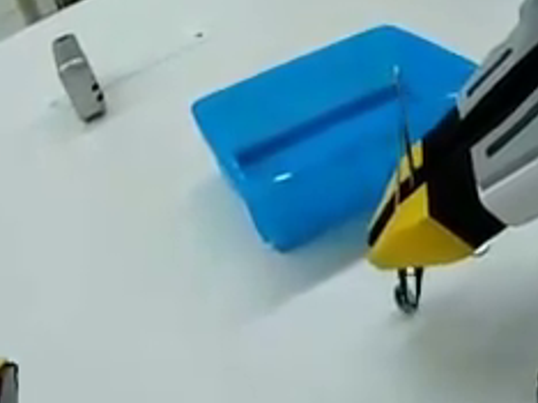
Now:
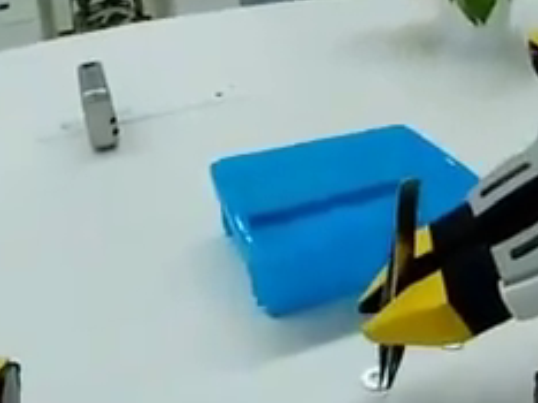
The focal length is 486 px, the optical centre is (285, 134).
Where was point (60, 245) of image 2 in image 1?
[63, 224]
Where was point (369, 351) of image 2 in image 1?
[384, 275]
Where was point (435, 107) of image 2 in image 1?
[421, 2]
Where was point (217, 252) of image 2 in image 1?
[216, 195]
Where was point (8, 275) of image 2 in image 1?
[17, 268]
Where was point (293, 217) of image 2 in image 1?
[288, 143]
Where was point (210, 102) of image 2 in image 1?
[191, 46]
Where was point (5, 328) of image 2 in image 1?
[21, 322]
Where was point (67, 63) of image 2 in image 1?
[48, 43]
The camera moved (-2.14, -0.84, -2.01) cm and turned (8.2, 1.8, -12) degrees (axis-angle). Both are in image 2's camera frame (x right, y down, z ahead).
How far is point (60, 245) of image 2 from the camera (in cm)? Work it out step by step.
Same point in image 1: (63, 224)
Lens distortion: too large to triangulate
Depth by eye ≈ 34.9 cm
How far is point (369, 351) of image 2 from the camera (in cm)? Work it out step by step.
Same point in image 1: (384, 275)
Lens distortion: too large to triangulate
Depth by eye ≈ 25.5 cm
